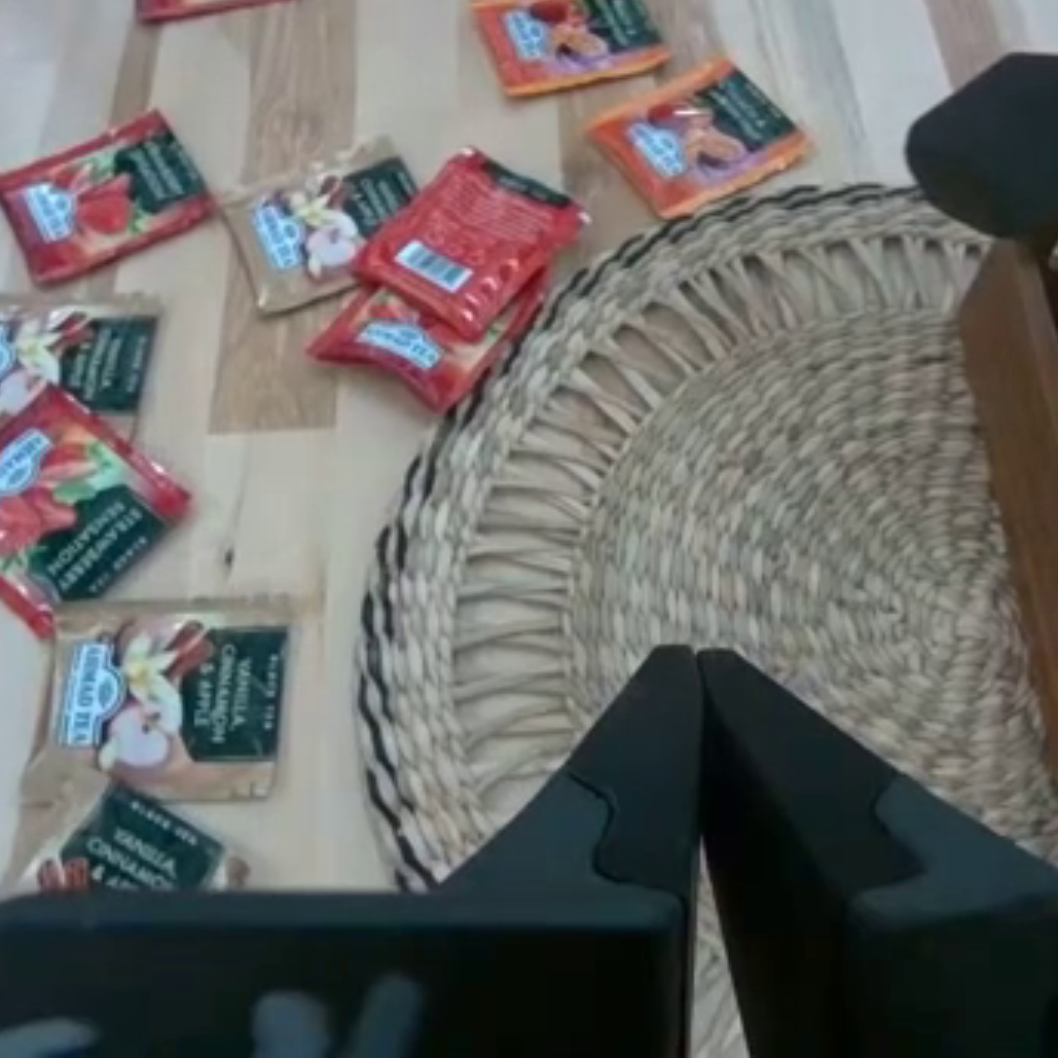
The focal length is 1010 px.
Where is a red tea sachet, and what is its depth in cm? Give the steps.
Pixel: (112, 195)
Edges: (17, 234), (190, 160)
Apparent size = √((190 - 17)² + (234 - 160)²) = 188 px
Physical size ≈ 7.3 cm
Distance = focal length · physical size / apparent size = 1010 · 7.3 / 188 = 39.2 cm
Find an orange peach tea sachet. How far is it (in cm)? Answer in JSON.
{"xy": [701, 137], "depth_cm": 42.4}
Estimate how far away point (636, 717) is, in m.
0.086
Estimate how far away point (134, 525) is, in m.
0.339
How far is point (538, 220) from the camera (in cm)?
39.0
